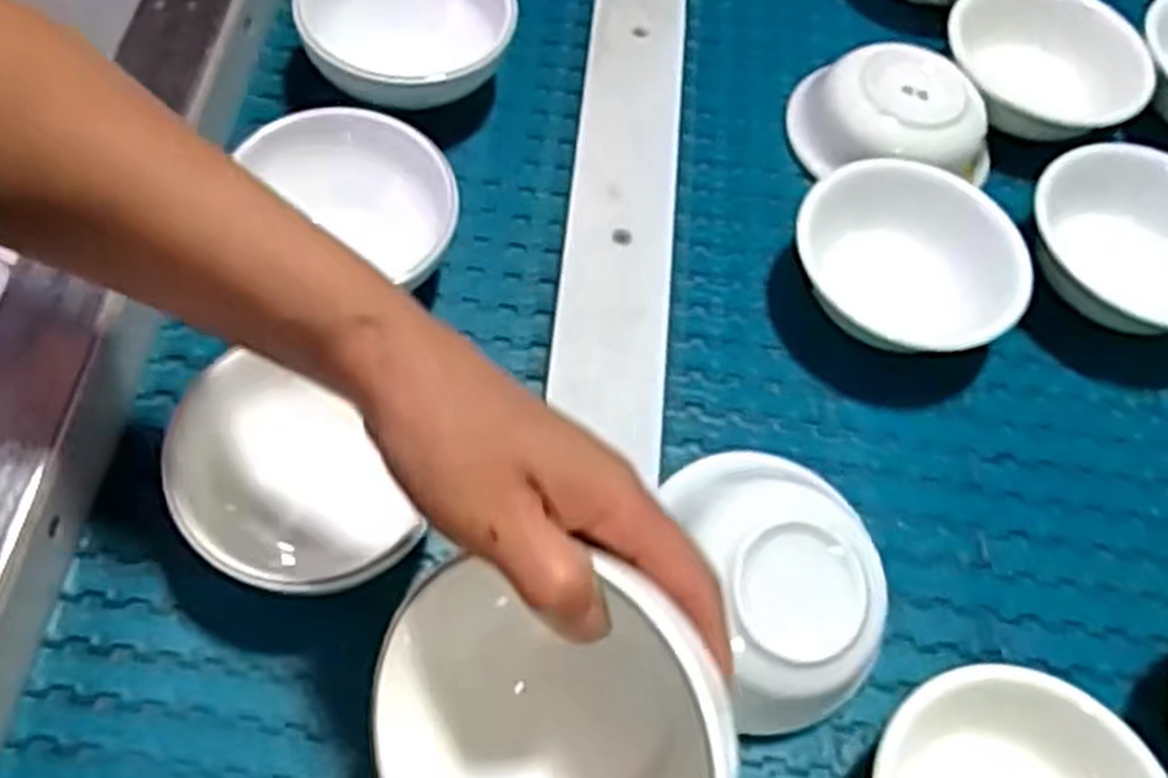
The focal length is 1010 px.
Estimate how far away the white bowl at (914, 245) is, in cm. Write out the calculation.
Edge pixels: (795, 255), (1030, 255)
Physical size ≈ 11.9 cm
Size in pixels = 1030 − 795 = 235 px
Depth = focal length × physical size / size in pixels = 1010 × 11.9 / 235 = 51.1 cm
